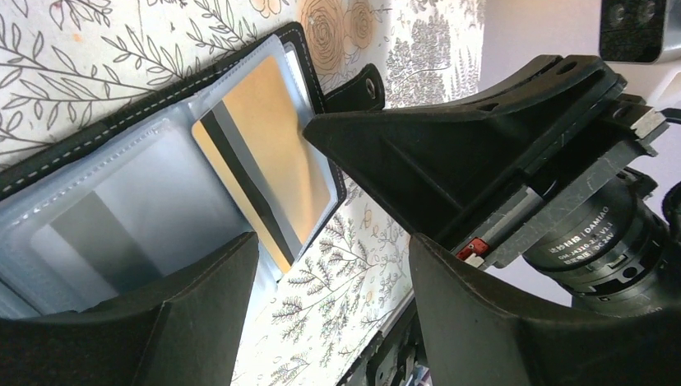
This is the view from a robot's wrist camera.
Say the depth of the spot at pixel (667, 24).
about 143 millimetres
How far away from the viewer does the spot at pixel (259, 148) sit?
about 148 millimetres
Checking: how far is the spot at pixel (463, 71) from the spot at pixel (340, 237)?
about 297 millimetres
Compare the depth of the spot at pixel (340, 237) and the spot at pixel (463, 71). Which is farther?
the spot at pixel (463, 71)
